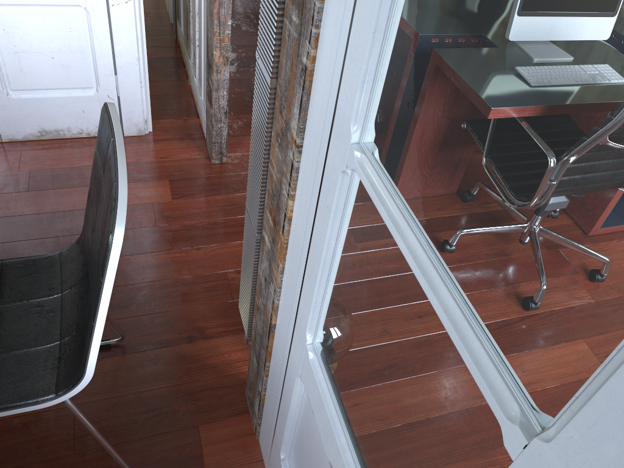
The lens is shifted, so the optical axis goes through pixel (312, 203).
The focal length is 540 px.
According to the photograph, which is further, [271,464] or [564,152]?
[271,464]

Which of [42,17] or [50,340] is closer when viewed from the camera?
[50,340]

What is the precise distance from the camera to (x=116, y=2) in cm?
217

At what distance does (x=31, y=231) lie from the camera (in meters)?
2.06

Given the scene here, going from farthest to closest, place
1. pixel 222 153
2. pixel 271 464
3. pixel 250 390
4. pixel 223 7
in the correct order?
pixel 222 153 → pixel 223 7 → pixel 250 390 → pixel 271 464

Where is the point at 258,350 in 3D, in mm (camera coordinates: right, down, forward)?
(-138, 379, 1399)

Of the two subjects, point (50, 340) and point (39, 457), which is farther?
point (39, 457)

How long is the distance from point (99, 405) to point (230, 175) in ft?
3.84

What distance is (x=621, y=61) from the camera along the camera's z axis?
1.06 feet

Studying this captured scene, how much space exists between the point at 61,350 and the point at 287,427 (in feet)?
1.75

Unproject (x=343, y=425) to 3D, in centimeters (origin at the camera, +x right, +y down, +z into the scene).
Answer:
(5, 36, 88)

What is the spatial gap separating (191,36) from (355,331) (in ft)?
7.94

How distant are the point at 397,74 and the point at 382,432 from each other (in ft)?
1.55

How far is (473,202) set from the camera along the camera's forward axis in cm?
48

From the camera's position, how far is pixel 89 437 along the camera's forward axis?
4.99 ft

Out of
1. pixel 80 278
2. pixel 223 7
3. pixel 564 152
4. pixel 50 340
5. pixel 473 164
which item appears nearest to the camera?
pixel 564 152

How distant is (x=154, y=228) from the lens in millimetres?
2162

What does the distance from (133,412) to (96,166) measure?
0.80m

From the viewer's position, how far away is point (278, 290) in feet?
3.72

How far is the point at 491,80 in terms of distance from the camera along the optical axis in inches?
17.3

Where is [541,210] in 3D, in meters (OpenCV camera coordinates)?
(0.17, 0.00, 0.40)

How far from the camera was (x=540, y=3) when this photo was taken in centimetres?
38

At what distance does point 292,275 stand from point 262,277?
24 cm
